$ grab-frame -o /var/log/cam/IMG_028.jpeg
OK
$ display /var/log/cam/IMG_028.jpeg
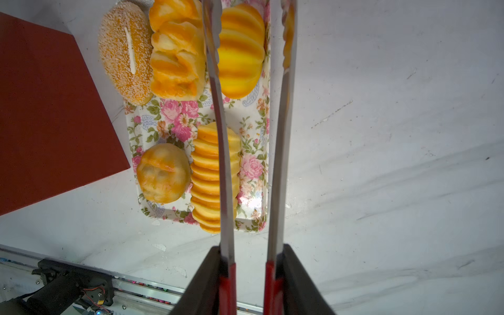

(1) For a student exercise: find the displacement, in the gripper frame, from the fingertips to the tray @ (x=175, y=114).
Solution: Move the gripper 4.4 inches left, 0.8 inches up and 7.7 inches forward.
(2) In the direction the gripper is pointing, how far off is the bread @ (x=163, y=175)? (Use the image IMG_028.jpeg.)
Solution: The bread @ (x=163, y=175) is 5.4 inches ahead.
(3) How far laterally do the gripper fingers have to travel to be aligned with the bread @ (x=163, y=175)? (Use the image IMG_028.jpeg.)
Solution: Something like 4.6 inches left.
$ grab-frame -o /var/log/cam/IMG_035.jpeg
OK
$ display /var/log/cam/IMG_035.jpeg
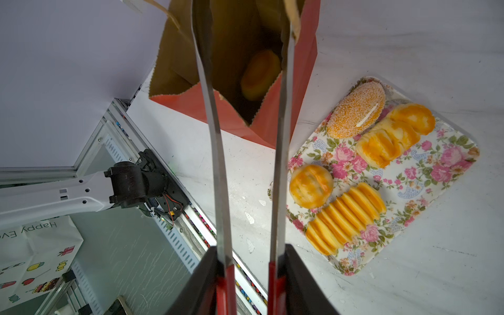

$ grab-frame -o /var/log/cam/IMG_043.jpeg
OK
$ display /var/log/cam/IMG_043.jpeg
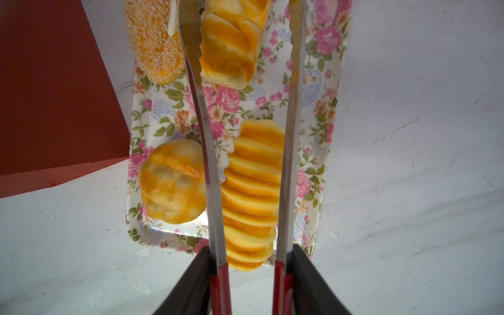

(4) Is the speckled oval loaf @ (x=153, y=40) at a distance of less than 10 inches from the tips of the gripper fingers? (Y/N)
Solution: Y
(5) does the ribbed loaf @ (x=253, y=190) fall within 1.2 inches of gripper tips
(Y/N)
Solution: N
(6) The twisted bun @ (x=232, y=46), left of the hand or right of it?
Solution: Left, no doubt.
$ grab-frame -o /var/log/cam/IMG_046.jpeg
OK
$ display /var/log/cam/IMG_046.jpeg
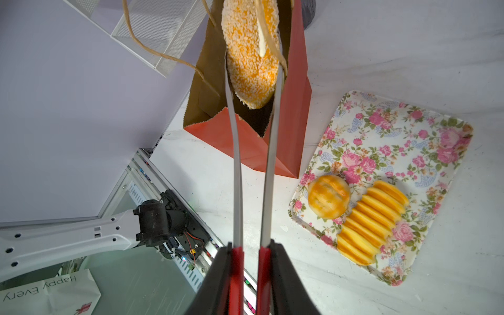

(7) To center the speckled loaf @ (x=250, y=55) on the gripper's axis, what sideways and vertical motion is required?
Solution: About 0.0 inches right and 3.6 inches up.
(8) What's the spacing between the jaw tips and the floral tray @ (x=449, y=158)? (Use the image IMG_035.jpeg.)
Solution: Looks like 15.7 inches.
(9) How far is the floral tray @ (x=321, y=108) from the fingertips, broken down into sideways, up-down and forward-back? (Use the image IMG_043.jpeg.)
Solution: 3.1 inches right, 1.7 inches up and 5.3 inches forward in the hand's frame.
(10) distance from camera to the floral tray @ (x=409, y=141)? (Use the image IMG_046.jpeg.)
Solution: Somewhere near 13.3 inches.
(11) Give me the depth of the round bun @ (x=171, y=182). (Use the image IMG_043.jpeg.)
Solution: Somewhere near 6.4 inches.
